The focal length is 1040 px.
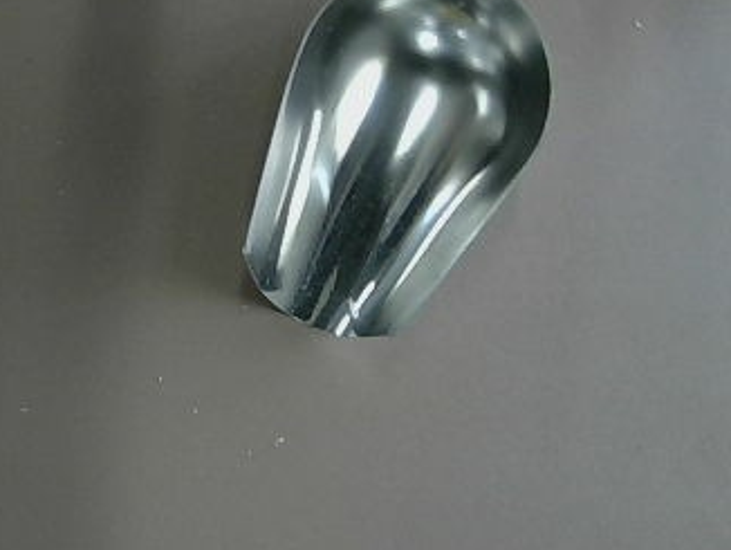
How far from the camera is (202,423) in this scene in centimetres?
41.0

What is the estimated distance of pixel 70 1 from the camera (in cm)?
40.7

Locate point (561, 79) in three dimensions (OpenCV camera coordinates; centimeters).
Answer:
(8.2, -8.2, 43.6)

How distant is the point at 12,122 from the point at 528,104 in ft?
0.665

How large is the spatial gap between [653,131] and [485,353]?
117 mm

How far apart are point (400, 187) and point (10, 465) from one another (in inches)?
7.30

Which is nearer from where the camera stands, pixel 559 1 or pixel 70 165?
pixel 70 165

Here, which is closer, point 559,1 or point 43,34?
point 43,34

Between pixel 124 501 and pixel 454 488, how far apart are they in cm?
13.0

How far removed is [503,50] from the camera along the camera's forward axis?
396 mm

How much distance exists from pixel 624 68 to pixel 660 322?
0.106 meters

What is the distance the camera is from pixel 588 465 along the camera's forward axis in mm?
431

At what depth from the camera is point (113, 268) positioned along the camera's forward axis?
1.333 ft

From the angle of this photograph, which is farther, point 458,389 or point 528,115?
point 458,389

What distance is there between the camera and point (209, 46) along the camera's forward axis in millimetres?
415

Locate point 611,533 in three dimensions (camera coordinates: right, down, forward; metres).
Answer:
(0.097, 0.102, 0.432)

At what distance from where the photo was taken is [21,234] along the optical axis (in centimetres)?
40.1

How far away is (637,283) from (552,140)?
0.223ft

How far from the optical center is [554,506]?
42.9 centimetres

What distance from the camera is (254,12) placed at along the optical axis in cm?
41.8

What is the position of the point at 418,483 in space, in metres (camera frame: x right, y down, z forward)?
(0.020, 0.082, 0.421)
